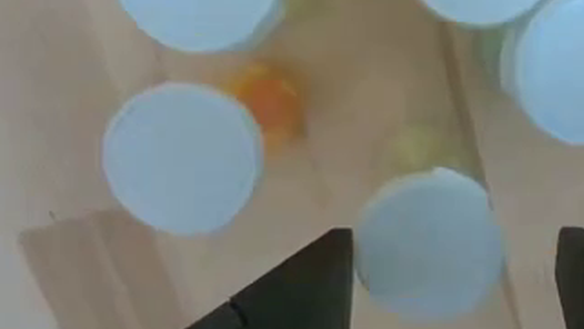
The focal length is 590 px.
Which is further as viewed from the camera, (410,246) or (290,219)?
(290,219)

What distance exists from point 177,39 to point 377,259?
0.161 feet

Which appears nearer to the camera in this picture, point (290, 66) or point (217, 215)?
point (217, 215)

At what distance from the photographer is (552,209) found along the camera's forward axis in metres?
0.156

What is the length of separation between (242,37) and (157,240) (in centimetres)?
9.7

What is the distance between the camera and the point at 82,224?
0.182 m

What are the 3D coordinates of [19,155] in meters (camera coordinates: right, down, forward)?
(-0.073, -0.003, 0.179)

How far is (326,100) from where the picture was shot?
16.0cm

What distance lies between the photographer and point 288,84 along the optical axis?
157 mm

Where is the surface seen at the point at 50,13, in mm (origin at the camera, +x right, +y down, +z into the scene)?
(-62, -40, 167)

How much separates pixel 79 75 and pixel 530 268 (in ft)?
0.444

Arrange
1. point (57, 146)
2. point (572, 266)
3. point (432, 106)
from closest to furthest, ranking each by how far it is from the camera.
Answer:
point (572, 266) < point (432, 106) < point (57, 146)

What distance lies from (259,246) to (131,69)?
59 mm

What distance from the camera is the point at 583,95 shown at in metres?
0.089

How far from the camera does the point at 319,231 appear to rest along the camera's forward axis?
17.0cm

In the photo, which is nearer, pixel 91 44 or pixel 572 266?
pixel 572 266

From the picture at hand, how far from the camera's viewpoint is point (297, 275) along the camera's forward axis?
0.277 feet

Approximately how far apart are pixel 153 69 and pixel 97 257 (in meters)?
0.058

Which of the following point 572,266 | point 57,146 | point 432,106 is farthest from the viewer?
point 57,146

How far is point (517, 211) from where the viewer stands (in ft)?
0.519

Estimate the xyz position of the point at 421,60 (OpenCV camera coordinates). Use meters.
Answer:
(0.034, -0.027, 0.152)

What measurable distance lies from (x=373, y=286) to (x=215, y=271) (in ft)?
0.273

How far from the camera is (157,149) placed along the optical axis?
0.104 metres
